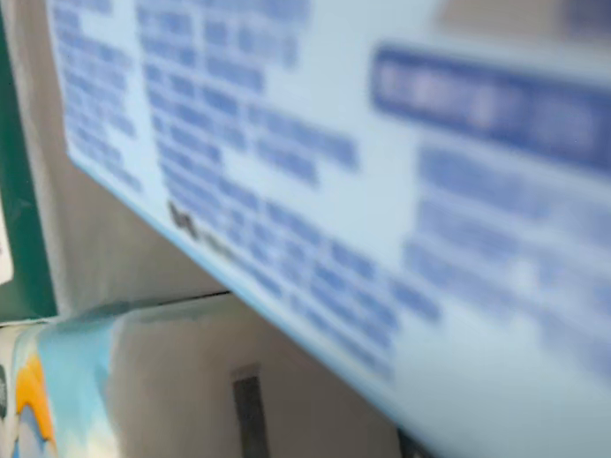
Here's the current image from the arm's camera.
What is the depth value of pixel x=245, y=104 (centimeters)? 4.9 centimeters
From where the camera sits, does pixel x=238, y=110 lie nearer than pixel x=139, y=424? Yes
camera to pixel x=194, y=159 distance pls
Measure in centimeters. 5.8 centimeters
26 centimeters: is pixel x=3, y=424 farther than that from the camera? No
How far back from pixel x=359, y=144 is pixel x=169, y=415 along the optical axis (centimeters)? 4.6 centimeters
